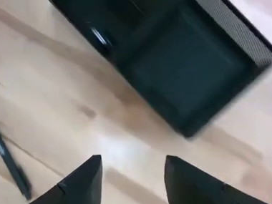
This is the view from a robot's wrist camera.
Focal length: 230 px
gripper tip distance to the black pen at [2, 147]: 22 centimetres
